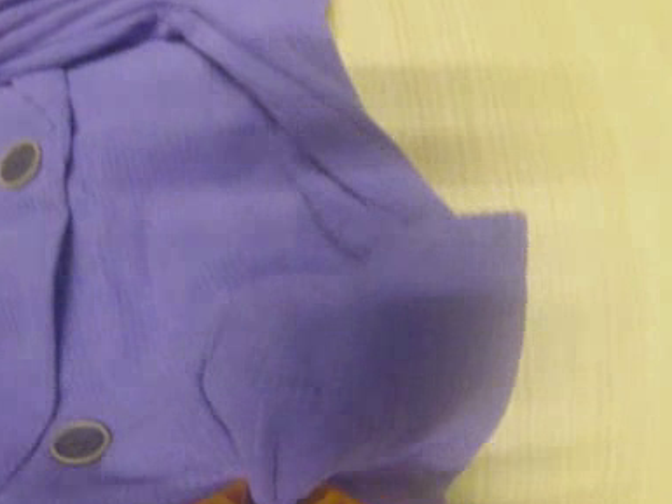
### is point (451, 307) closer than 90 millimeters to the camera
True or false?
False

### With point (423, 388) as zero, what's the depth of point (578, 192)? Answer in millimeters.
26 millimeters

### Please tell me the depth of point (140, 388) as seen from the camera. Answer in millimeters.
172 millimeters

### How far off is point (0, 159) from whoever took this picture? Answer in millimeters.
188 millimeters

